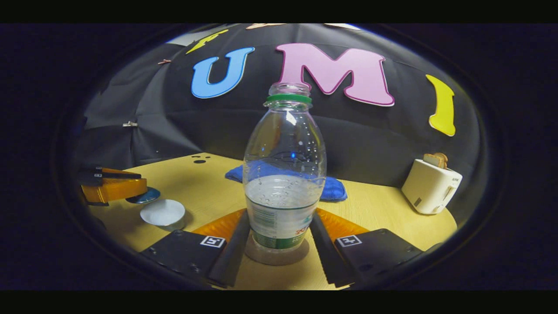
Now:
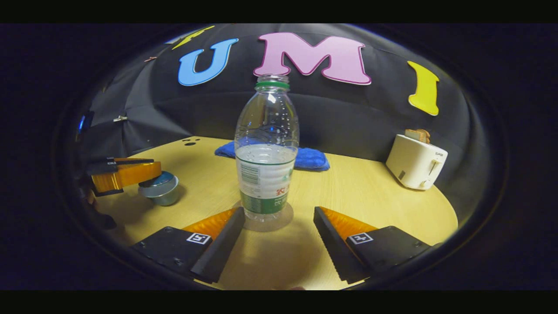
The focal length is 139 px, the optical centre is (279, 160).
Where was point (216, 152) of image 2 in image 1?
[226, 175]
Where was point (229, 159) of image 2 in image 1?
[240, 185]
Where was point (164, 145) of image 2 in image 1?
[172, 159]
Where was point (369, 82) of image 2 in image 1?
[392, 103]
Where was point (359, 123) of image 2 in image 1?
[379, 148]
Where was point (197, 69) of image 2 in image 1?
[211, 80]
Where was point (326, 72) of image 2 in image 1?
[349, 91]
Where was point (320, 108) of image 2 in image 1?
[340, 132]
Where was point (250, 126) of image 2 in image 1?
moved
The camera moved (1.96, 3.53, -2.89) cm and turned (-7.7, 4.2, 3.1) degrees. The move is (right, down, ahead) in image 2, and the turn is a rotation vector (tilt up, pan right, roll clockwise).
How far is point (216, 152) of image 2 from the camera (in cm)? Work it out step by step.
Match in image 1: (226, 175)
Lens distortion: small
With the camera's turn undone = (226, 175) rotated by (7.7, -4.2, -3.1) degrees = (215, 160)
Parallax in y = 160 − 152 = 8 px, too small to triangulate
Depth by eye ≈ 43.9 cm
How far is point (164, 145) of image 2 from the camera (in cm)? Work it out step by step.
Match in image 1: (172, 159)
Lens distortion: too large to triangulate
Depth by eye ≈ 52.3 cm
